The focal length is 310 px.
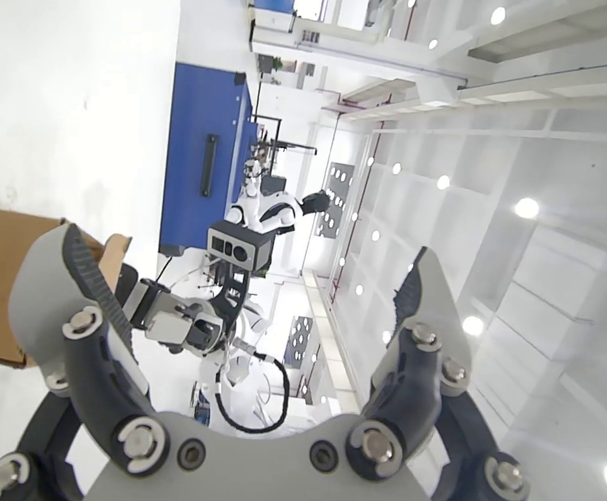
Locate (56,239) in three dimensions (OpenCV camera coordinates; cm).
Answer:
(-7.1, -0.3, 7.9)

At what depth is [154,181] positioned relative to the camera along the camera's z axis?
0.541 metres

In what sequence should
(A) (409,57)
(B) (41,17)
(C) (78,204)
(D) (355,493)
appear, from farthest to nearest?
(A) (409,57) > (C) (78,204) > (B) (41,17) > (D) (355,493)

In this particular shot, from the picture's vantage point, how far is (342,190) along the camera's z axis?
7892 mm

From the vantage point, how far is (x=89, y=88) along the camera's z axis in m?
0.282

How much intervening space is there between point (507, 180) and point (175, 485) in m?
6.012

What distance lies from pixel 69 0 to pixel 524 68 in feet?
20.262

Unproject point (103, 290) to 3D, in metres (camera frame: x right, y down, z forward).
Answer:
(-0.059, 0.012, 0.085)

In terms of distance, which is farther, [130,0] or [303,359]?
[303,359]

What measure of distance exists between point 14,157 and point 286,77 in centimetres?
773.7

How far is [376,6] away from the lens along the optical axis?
18.547 feet

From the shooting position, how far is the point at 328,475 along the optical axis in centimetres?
5.9

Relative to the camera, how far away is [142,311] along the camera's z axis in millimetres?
273

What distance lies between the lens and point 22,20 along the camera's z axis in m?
0.179

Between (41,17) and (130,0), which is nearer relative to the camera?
(41,17)

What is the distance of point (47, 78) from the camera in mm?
219

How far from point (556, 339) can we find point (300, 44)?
6.121 m

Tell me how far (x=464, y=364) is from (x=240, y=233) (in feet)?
0.857

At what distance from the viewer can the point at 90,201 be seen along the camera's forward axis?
0.327 m

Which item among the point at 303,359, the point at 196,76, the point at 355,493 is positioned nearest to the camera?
the point at 355,493

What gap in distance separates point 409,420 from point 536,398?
5.930 m

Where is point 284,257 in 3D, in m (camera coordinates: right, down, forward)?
(-0.474, 0.172, 7.845)

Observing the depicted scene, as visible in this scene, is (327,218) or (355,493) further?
(327,218)
